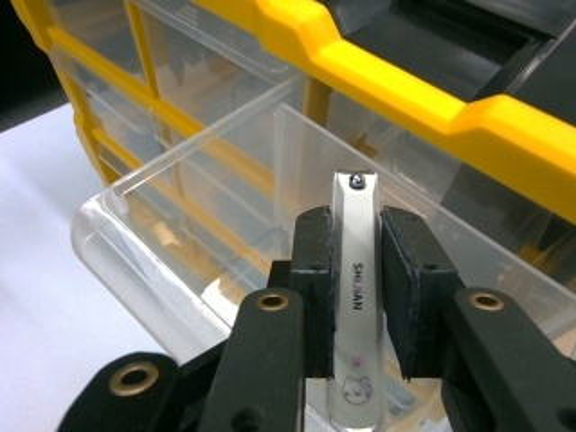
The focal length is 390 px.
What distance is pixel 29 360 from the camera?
368mm

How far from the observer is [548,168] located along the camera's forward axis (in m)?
0.10

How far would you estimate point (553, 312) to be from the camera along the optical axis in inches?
4.06

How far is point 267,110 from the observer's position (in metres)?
0.14

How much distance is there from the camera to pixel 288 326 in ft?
0.21

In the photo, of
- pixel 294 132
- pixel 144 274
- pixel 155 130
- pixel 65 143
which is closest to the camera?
pixel 144 274

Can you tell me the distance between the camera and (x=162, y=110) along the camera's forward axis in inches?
10.08

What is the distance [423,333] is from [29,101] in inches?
62.39

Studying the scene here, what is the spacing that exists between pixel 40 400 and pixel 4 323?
8.8 centimetres

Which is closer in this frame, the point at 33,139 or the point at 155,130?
the point at 155,130

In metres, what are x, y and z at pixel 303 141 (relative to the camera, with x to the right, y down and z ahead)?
(0.006, -0.027, 0.143)

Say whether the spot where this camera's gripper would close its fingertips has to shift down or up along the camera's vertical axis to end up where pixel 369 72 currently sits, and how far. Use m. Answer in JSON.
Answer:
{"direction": "up", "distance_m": 0.054}

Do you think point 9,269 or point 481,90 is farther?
point 9,269

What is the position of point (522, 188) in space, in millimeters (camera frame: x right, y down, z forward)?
(68, -8, 107)

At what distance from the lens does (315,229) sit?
0.09m

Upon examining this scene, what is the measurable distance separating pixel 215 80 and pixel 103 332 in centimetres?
28.9

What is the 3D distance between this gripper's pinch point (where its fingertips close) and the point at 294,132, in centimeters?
5.2

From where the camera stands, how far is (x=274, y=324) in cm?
6.4

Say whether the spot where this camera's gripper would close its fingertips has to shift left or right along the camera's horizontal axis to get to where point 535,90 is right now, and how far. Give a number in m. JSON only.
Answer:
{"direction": "right", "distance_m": 0.056}

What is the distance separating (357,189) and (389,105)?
4.8 cm

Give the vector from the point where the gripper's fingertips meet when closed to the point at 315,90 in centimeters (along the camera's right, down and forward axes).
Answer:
(-0.8, -5.5, 3.9)

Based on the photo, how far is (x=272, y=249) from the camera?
0.848 feet

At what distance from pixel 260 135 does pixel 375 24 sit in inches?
2.47

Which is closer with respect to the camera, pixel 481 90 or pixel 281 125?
pixel 481 90

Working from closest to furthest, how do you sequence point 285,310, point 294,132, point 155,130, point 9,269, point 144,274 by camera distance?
1. point 285,310
2. point 144,274
3. point 294,132
4. point 155,130
5. point 9,269

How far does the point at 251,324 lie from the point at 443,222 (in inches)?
2.29

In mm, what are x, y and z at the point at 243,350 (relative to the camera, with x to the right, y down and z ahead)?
(-6, 20, 59)
